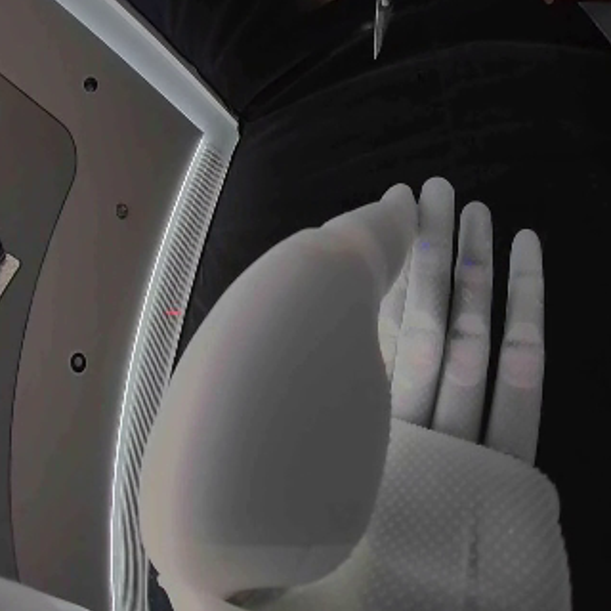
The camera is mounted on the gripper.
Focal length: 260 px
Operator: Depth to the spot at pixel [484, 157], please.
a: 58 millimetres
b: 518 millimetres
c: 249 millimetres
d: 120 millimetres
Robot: b
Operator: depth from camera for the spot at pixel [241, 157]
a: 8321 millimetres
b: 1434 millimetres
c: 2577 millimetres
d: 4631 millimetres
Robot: b
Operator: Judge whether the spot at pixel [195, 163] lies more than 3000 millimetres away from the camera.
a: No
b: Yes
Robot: a
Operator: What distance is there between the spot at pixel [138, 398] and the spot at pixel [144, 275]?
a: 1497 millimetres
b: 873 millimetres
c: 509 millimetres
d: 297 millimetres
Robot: c
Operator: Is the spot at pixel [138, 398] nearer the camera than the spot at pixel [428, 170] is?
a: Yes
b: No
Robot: b
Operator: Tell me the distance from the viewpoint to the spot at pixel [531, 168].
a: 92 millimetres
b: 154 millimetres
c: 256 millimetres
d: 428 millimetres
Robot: d
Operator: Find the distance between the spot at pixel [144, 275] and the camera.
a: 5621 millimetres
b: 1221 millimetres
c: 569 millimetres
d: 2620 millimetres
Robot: b
